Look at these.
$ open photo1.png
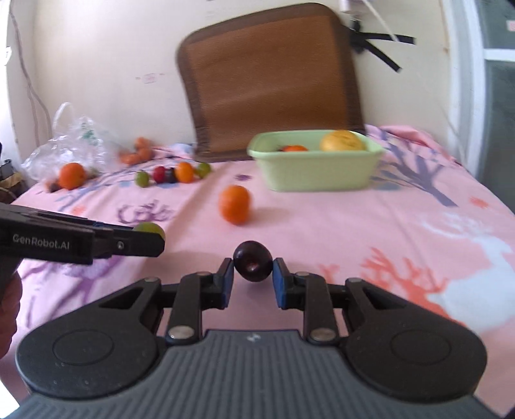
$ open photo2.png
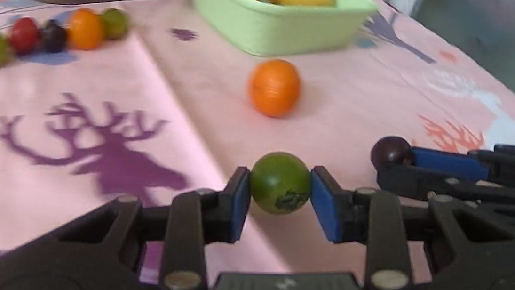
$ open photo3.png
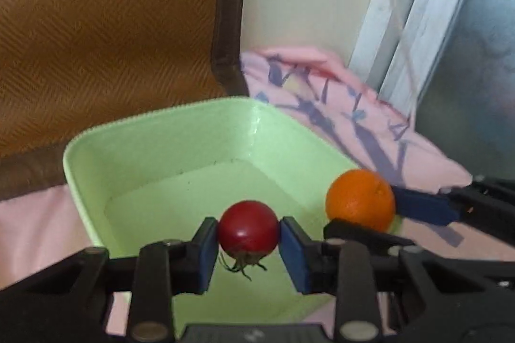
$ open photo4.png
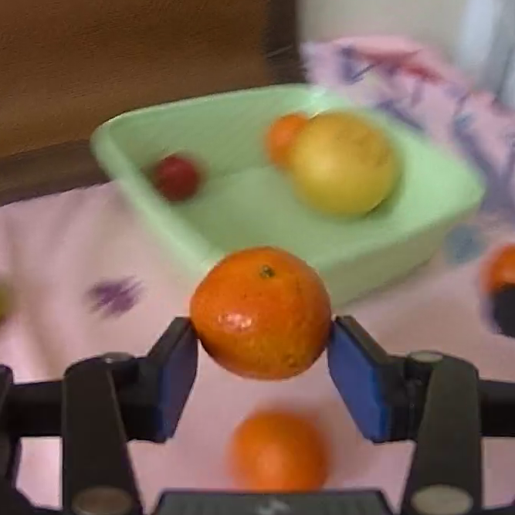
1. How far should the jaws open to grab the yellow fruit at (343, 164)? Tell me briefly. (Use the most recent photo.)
The yellow fruit at (343, 164) measures 66 mm across.
